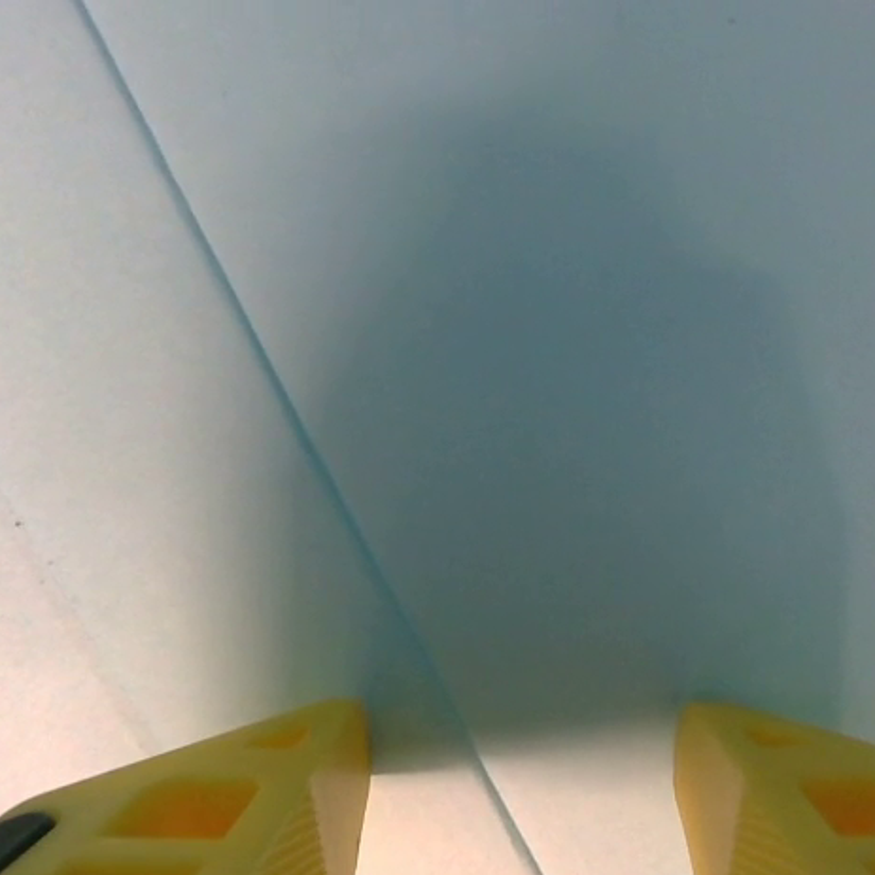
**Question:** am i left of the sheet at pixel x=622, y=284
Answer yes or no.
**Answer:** Yes.

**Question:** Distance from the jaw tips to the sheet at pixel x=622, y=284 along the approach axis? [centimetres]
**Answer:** 1.4

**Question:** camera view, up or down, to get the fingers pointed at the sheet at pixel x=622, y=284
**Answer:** up

